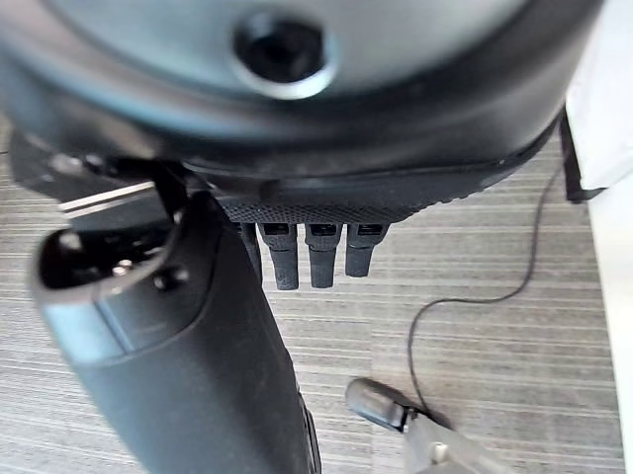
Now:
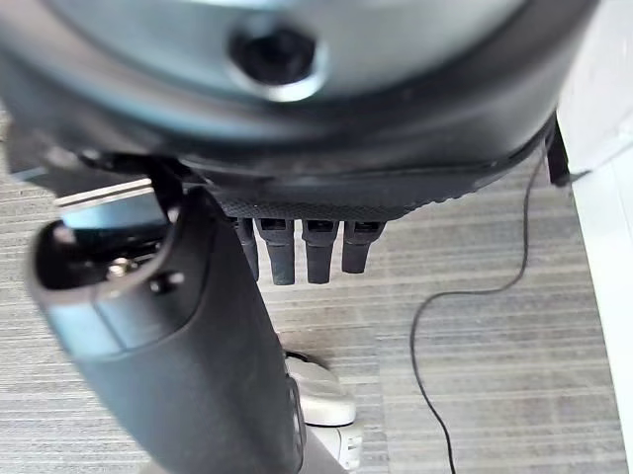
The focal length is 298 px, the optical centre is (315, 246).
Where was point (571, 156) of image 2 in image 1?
[585, 172]
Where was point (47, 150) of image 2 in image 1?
moved
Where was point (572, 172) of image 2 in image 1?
[585, 187]
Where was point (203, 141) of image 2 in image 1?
on the gripper
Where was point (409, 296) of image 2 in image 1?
[409, 298]
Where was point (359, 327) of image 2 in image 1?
[357, 322]
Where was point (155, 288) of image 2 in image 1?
on the gripper
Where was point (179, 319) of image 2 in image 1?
on the gripper
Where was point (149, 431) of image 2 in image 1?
on the gripper
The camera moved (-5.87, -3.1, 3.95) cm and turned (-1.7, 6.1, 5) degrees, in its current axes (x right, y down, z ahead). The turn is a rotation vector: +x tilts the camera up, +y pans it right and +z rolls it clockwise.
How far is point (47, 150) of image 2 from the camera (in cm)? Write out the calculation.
In image 1: it moved, so can't triangulate
Estimated depth ≈ 5.1 cm
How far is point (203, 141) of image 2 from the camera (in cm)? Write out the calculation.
In image 1: it moves with the camera, so can't triangulate
Estimated depth ≈ 5.3 cm
